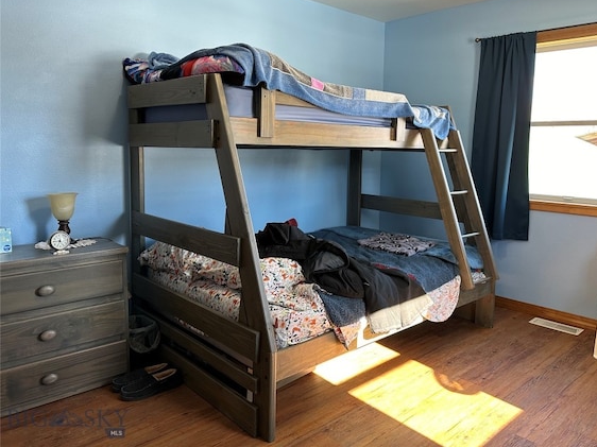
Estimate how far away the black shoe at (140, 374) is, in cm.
236.5
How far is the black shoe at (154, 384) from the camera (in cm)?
230.7
